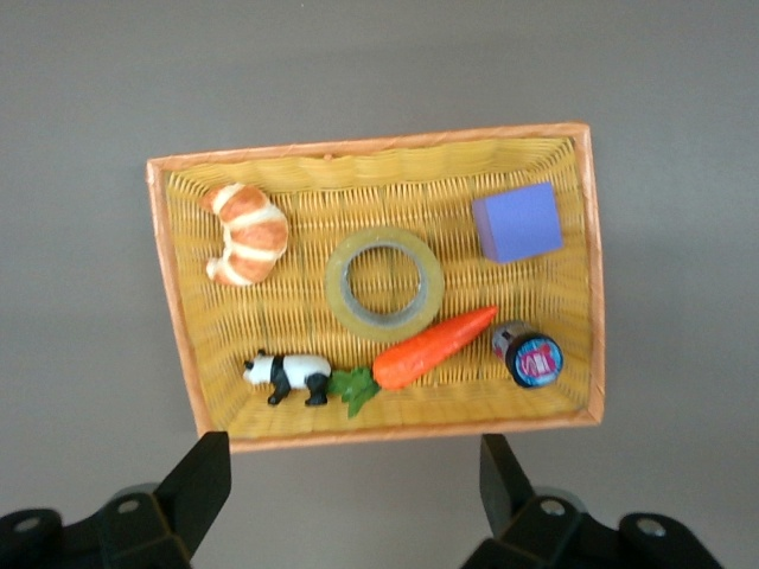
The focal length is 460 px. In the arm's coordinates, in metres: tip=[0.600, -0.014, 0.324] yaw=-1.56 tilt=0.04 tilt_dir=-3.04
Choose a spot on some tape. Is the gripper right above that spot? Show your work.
Tape: at (396, 326)
Spot straight below the gripper: (372, 311)
Offset right in the picture: about 0.024 m
Offset up in the picture: about -0.011 m
Picture right, in the arm's axes = (cos(yaw), sin(yaw)) = (cos(-1.56), sin(-1.56)) = (0.011, -1.000)
Picture up, in the arm's axes = (-sin(yaw), cos(yaw)) = (1.000, 0.011)
Move = offset right * picture right + offset up * picture up = 0.024 * (0.011, -1.000) + (-0.011) * (1.000, 0.011) = (-0.011, -0.024) m
Target = tip + move = (0.600, -0.014) + (-0.011, -0.024) = (0.589, -0.038) m
Length of the move = sqrt((-0.011)^2 + (-0.024)^2) = 0.026 m
Lined up (within 0.02 m)? 0.026 >= 0.02, so no
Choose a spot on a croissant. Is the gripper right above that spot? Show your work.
Croissant: at (254, 224)
Spot straight below the gripper: (372, 311)
Offset right in the picture: about -0.106 m
Offset up in the picture: about 0.090 m
Picture right, in the arm's axes = (cos(yaw), sin(yaw)) = (cos(-1.56), sin(-1.56)) = (0.011, -1.000)
Picture up, in the arm's axes = (-sin(yaw), cos(yaw)) = (1.000, 0.011)
Move = offset right * picture right + offset up * picture up = -0.106 * (0.011, -1.000) + 0.090 * (1.000, 0.011) = (0.089, 0.107) m
Target = tip + move = (0.600, -0.014) + (0.089, 0.107) = (0.689, 0.093) m
Length of the move = sqrt(0.089^2 + 0.107^2) = 0.139 m
Lined up (within 0.02 m)? 0.139 >= 0.02, so no
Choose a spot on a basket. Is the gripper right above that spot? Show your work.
Basket: at (418, 183)
Spot straight below the gripper: (372, 311)
Offset right in the picture: about 0.048 m
Offset up in the picture: about 0.128 m
Picture right, in the arm's axes = (cos(yaw), sin(yaw)) = (cos(-1.56), sin(-1.56)) = (0.011, -1.000)
Picture up, in the arm's axes = (-sin(yaw), cos(yaw)) = (1.000, 0.011)
Move = offset right * picture right + offset up * picture up = 0.048 * (0.011, -1.000) + 0.128 * (1.000, 0.011) = (0.129, -0.047) m
Target = tip + move = (0.600, -0.014) + (0.129, -0.047) = (0.729, -0.061) m
Length of the move = sqrt(0.129^2 + (-0.047)^2) = 0.137 m
Lined up (within 0.02 m)? 0.137 >= 0.02, so no
